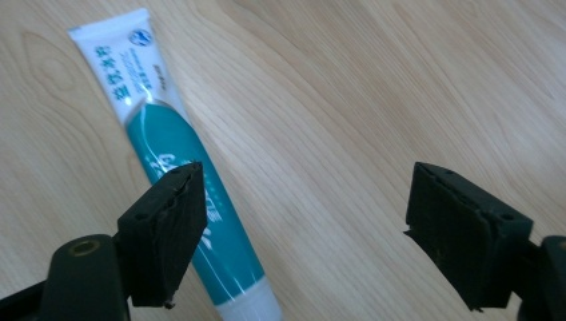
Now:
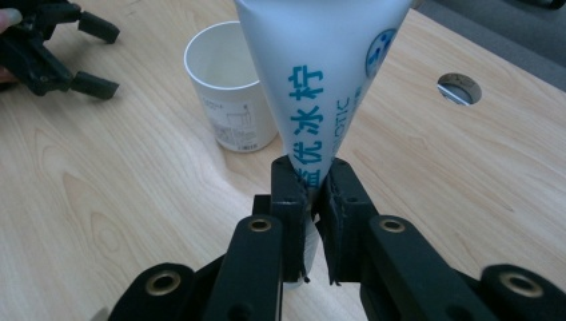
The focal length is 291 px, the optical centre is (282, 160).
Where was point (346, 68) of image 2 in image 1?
moved
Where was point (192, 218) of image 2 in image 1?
[183, 59]
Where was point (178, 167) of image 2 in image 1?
out of view
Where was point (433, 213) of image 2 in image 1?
[474, 90]
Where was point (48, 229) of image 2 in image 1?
out of view
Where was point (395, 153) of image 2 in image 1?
[441, 15]
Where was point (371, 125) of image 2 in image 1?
out of view
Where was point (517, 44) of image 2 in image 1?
out of view
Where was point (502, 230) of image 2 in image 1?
[539, 116]
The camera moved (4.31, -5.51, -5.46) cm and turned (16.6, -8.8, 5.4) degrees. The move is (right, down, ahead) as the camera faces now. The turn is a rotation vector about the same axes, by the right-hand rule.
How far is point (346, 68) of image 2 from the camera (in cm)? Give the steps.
In image 1: it moved, so can't triangulate
Depth ~ 6.2 cm
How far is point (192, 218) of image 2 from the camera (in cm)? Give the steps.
In image 1: (183, 59)
Lens distortion: small
Corrected for the turn = (183, 59) rotated by (-16.6, 8.8, -5.4) degrees = (230, 156)
Disparity in y = 156 - 218 = -62 px
Pixels from centre = 156 - 160 = -4 px
Depth = (focal length * move down - pixels from centre * move ahead) / disparity = (291 * (-5.51) - (-4) * (-5.46)) / (-62) = (-1603.41 - 21.84) / (-62) = -1625.25 / (-62) = 26.2 cm
